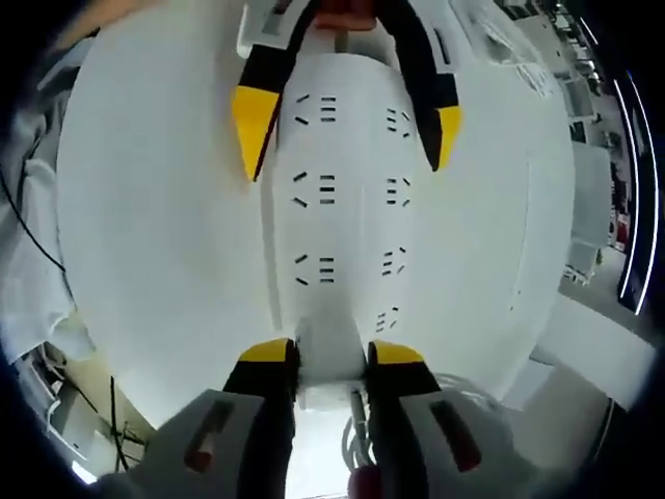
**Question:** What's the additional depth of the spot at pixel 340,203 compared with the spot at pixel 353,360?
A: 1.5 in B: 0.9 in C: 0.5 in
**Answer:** B

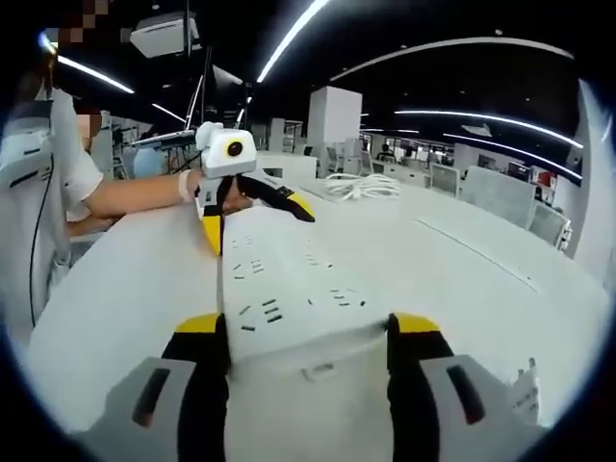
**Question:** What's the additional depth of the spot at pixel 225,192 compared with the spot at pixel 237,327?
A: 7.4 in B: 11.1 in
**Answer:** A

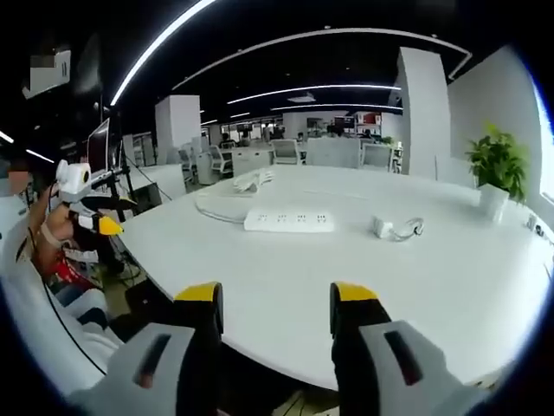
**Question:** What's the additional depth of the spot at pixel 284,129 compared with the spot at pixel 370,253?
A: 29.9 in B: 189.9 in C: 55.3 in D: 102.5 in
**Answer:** B

